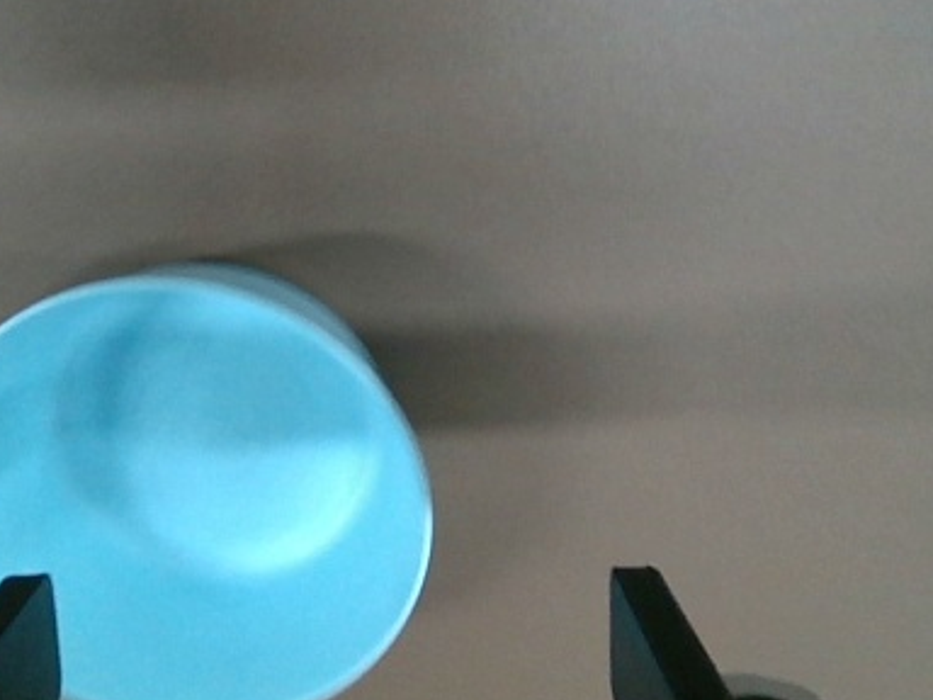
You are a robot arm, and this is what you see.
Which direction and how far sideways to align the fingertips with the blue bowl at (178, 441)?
Just about 0.049 meters left.
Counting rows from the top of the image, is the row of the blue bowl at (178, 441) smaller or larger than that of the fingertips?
The row number is smaller for the blue bowl at (178, 441).
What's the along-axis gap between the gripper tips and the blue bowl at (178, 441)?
0.099 meters.
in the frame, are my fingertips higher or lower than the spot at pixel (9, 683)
In the frame, the fingertips appear higher than the spot at pixel (9, 683).
